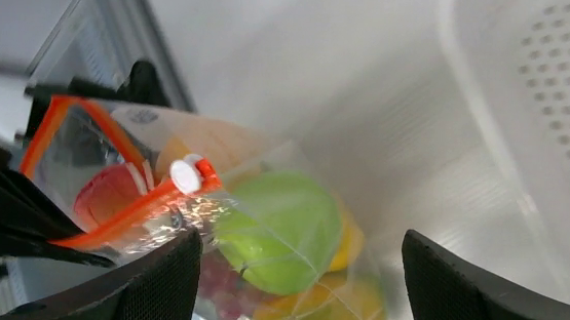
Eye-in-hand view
The straight-line distance between the gripper tips and the green apple located at [282, 231] is 9.1 centimetres.
